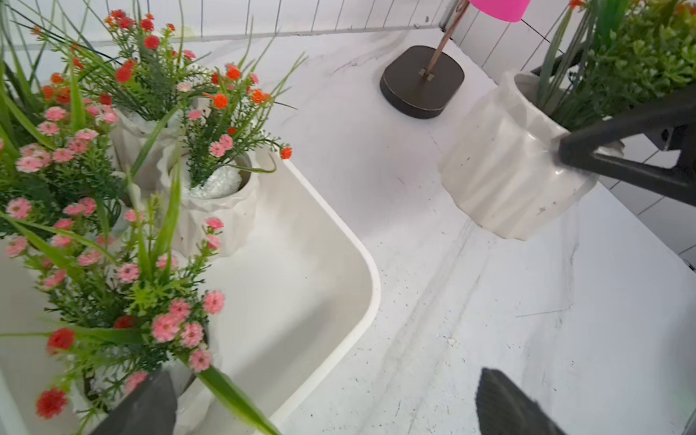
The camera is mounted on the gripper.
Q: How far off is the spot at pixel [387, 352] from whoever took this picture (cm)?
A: 36.2cm
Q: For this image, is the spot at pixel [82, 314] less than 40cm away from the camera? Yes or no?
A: yes
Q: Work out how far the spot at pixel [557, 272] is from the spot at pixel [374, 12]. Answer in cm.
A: 55.7cm
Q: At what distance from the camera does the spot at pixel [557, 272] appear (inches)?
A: 19.9in
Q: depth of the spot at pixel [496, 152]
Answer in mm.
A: 240mm
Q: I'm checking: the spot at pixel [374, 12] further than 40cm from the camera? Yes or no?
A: yes
